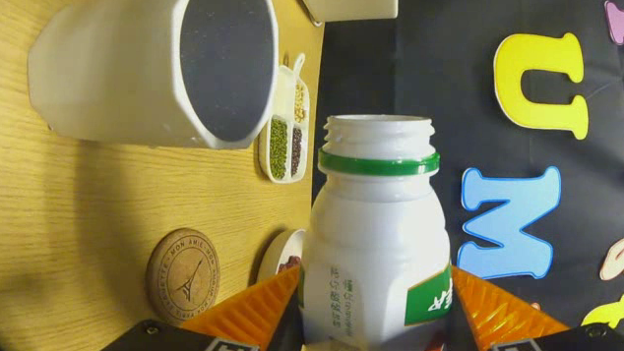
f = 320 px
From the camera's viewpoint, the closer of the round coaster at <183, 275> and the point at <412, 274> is the point at <412, 274>.
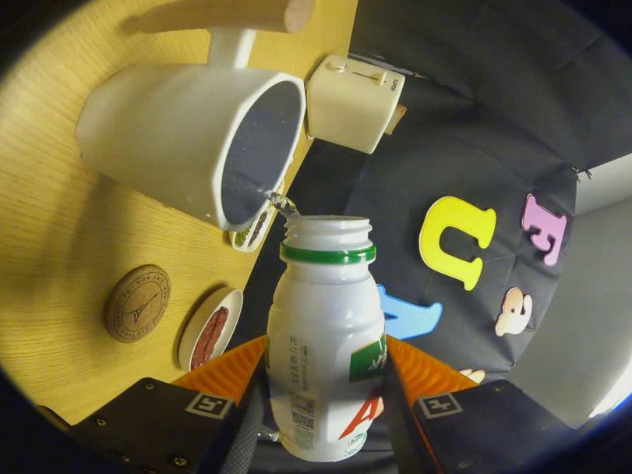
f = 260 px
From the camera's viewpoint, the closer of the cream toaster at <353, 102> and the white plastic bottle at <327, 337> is the white plastic bottle.
